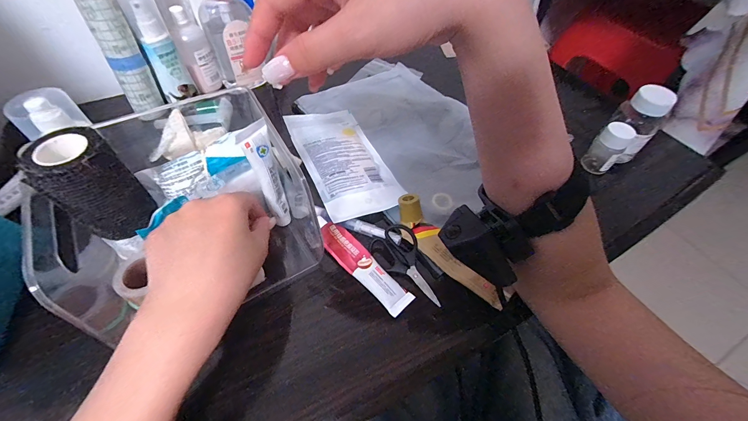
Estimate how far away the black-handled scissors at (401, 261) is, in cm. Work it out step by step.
Edges: (381, 229), (439, 307)
Physical span across the line of sight ≈ 9.3 cm
Span in the image = sqrt((439 - 381)^2 + (307 - 229)^2) = 97 px
Focal length ≈ 320 px
Distance = focal length * physical span / span in the image = 320 * 9.3 / 97 = 30.7 cm
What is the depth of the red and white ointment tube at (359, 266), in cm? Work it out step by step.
Edges: (316, 216), (408, 306)
Physical span across the line of sight ≈ 12.3 cm
Span in the image = sqrt((408 - 316)^2 + (306 - 216)^2) = 129 px
Distance = focal length * physical span / span in the image = 320 * 12.3 / 129 = 30.5 cm
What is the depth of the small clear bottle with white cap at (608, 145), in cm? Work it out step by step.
Edges: (627, 124), (587, 172)
Physical span across the line of sight ≈ 7.4 cm
Span in the image = sqrt((627 - 587)^2 + (172 - 124)^2) = 62 px
Distance = focal length * physical span / span in the image = 320 * 7.4 / 62 = 38.2 cm
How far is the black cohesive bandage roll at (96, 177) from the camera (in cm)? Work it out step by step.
Edges: (44, 135), (131, 237)
Physical span across the line of sight ≈ 9.8 cm
Span in the image = sqrt((131 - 44)^2 + (237 - 135)^2) = 134 px
Distance = focal length * physical span / span in the image = 320 * 9.8 / 134 = 23.4 cm
